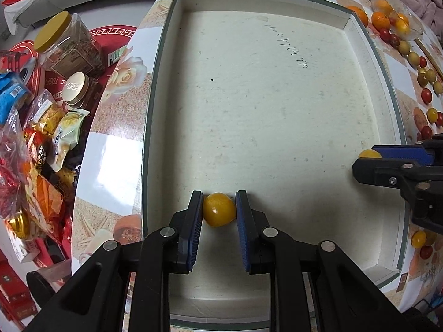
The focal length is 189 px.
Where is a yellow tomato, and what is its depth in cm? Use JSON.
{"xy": [218, 209], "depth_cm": 10.8}
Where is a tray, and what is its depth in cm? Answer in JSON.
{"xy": [169, 40], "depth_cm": 14.2}
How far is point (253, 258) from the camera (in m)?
0.067
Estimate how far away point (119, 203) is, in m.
0.131
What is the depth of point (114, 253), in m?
0.060
